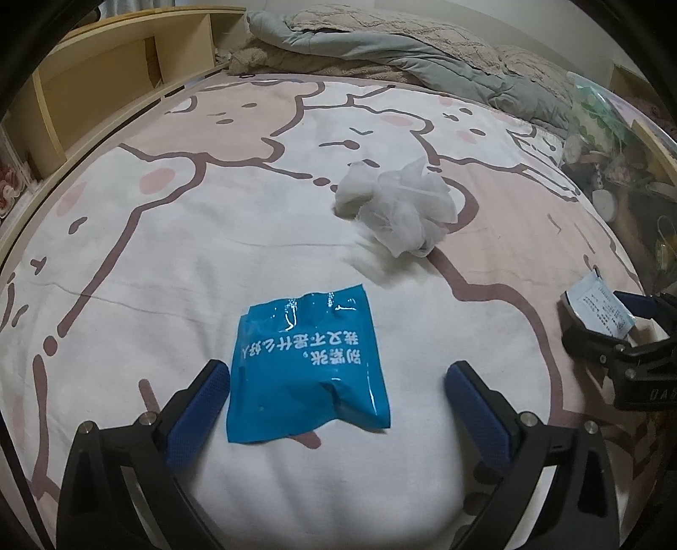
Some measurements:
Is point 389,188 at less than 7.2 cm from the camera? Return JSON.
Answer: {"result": false}
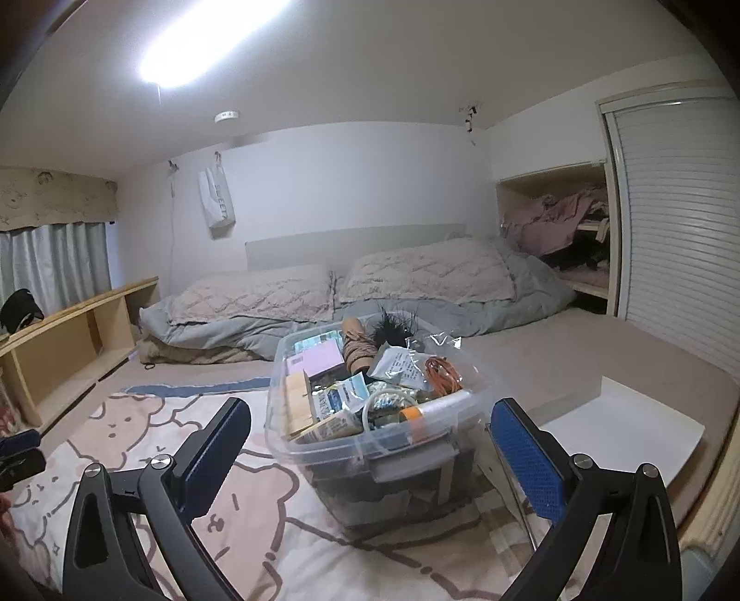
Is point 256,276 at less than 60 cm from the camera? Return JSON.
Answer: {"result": false}
